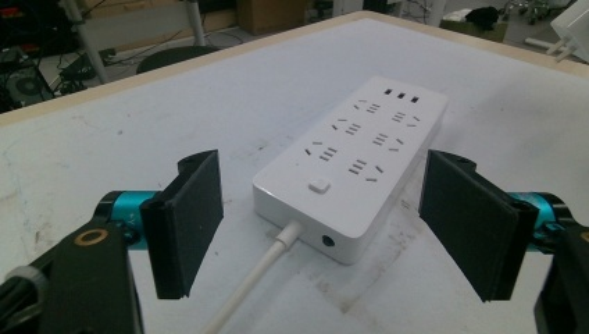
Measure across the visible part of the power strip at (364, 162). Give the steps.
True size ≈ 8.7 cm
Edges: (309, 130), (401, 184)
Size in the image = √((401 − 309)² + (184 − 130)²) = 107 px
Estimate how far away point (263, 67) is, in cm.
43.9
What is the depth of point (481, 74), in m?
0.44
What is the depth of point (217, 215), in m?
0.10
